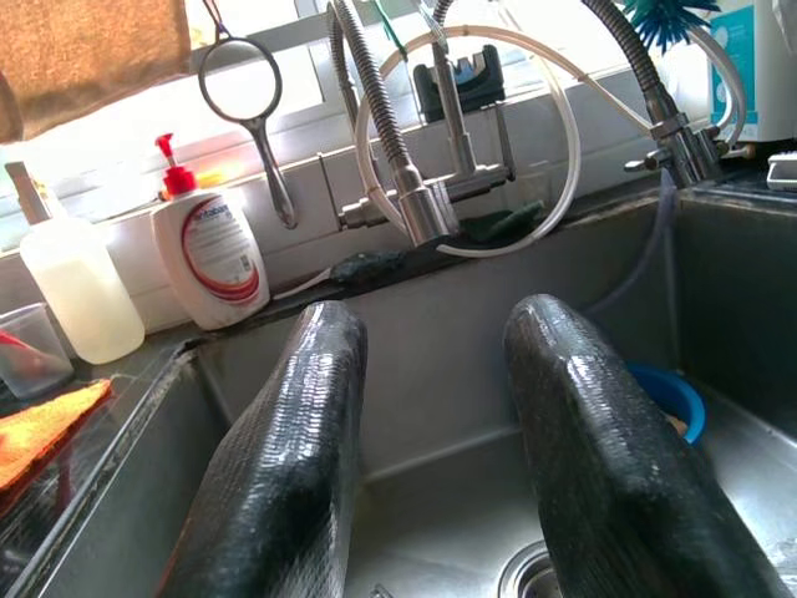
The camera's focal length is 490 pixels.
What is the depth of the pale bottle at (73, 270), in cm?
43.8
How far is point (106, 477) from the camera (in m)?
0.300
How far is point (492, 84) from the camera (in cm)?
51.7
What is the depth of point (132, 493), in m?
0.312
